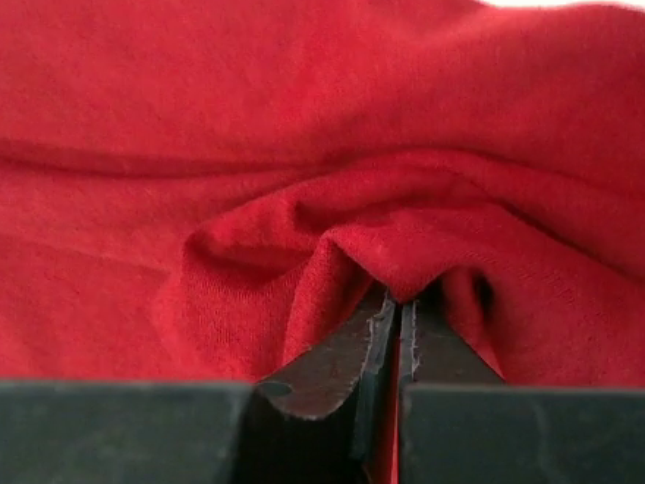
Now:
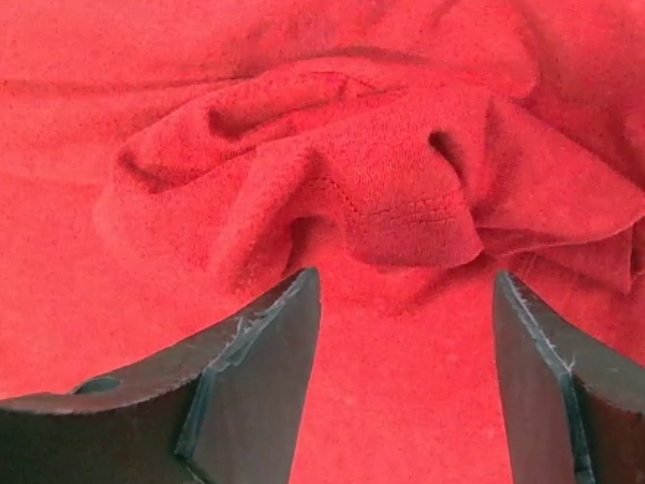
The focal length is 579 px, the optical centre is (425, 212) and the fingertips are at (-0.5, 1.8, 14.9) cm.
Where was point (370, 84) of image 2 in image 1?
[479, 183]
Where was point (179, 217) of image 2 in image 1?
[245, 312]
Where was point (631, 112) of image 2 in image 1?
out of view
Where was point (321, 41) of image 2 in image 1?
[428, 134]
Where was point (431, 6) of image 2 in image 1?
[566, 103]
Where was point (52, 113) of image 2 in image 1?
[127, 196]
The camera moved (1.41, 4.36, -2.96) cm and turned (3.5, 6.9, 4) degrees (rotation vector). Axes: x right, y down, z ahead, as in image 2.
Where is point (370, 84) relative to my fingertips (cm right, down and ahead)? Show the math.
Match in image 1: (479, 183)
Lens distortion: small
Corrected for the turn = (479, 183) rotated by (-3.5, -6.9, -4) degrees = (408, 217)
Disparity in y = 217 - 84 = 133 px
Pixels from centre = 217 - 212 = 5 px
Depth = (focal length * move down - pixels from centre * move ahead) / disparity = (579 * 4.36 - 5 * (-2.96)) / 133 = (2524.44 - (-14.8)) / 133 = 2539.24 / 133 = 19.1 cm
Right of the camera = (x - centre x) * depth / focal length = (370 - 425) * 19.1 / 579 = -1.8 cm
Down from the camera = (y - centre y) * depth / focal length = (84 - 212) * 19.1 / 579 = -4.2 cm
From the fingertips = (right, down, depth) - fingertips = (-1.8, -4.2, 19.1) - (-0.5, 1.8, 14.9) = (-1.3, -6.0, 4.2) cm
Between the fingers? no
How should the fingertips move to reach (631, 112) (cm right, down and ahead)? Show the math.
Match in image 1: out of view, so can't triangulate
Depth by eye ≈ 19.2 cm
Right of the camera = (x - centre x) * depth / focal length = (631 - 425) * 19.2 / 579 = 6.8 cm
Down from the camera = (y - centre y) * depth / focal length = (112 - 212) * 19.2 / 579 = -3.3 cm
From the fingertips = (right, down, depth) - fingertips = (6.8, -3.3, 19.2) - (-0.5, 1.8, 14.9) = (7.3, -5.1, 4.3) cm
Between the fingers? no
